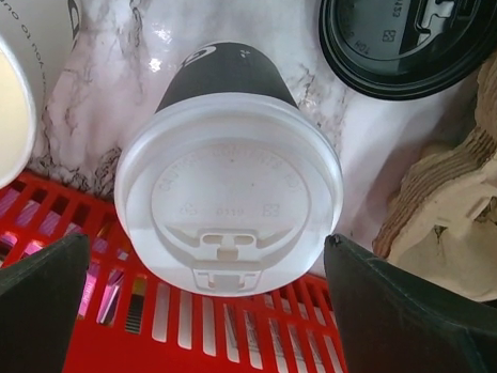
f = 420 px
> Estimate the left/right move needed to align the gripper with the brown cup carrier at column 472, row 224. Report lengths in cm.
18.0cm right
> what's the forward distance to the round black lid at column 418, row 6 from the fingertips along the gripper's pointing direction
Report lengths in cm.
12.7cm
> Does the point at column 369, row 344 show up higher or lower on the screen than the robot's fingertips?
Lower
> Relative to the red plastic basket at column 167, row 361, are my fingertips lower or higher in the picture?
Higher
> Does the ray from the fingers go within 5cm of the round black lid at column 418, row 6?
No
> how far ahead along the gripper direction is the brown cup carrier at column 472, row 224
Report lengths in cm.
8.4cm
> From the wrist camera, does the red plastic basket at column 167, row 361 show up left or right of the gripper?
Left
